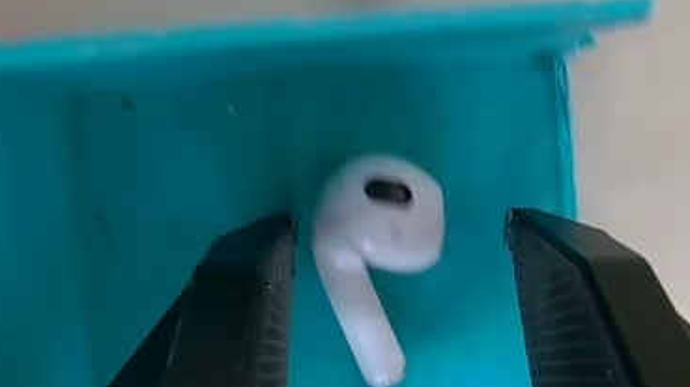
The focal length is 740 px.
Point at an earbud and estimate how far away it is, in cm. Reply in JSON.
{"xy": [378, 221], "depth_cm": 9.8}
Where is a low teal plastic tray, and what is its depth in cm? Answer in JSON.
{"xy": [96, 161], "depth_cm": 10.3}
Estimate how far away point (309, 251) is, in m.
0.108
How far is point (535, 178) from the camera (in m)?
0.106
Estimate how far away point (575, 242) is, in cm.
8.1
